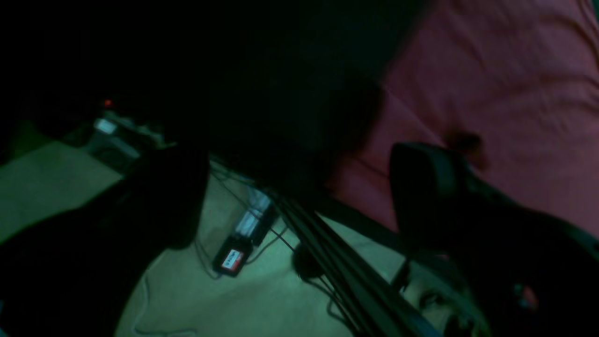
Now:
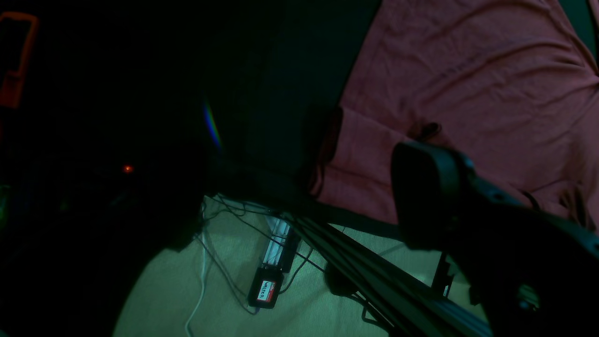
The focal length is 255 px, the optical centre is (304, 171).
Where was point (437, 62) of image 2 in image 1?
[495, 65]
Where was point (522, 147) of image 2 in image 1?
[541, 179]
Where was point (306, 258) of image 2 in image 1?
[279, 235]
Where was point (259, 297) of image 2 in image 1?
[224, 264]
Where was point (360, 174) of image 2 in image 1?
[383, 172]
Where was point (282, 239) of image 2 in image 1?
[260, 213]
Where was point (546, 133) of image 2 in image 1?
[566, 171]
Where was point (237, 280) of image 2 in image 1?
[205, 242]
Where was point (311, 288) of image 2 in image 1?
[277, 265]
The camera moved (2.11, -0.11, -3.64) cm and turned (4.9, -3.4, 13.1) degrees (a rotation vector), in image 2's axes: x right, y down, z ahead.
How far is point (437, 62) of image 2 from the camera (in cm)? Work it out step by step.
In image 1: (495, 65)
Lens distortion: small
With the camera's turn undone = (495, 65) rotated by (-4.9, 3.4, -13.1) degrees = (484, 44)
Shift in x = 484 − 437 = 47 px
Pixels from centre = 484 − 304 = 180 px
Depth = (focal length × move right − pixels from centre × move ahead) / shift = (255 × 2.11 − 180 × (-3.64)) / 47 = (538.05 − (-655.2)) / 47 = 1193.25 / 47 = 25.4 cm
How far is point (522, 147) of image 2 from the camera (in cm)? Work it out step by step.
In image 1: (541, 179)
Lens distortion: small
With the camera's turn undone = (541, 179) rotated by (-4.9, 3.4, -13.1) degrees = (568, 143)
Shift in x = 568 − 522 = 46 px
Pixels from centre = 568 − 304 = 264 px
Depth = (focal length × move right − pixels from centre × move ahead) / shift = (255 × 2.11 − 264 × (-3.64)) / 46 = (538.05 − (-960.96)) / 46 = 1499.01 / 46 = 32.6 cm
